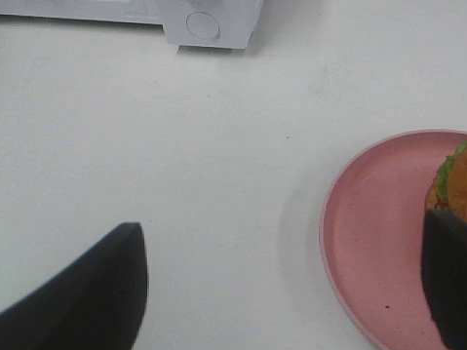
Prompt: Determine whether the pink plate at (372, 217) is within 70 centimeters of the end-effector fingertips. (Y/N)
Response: Y

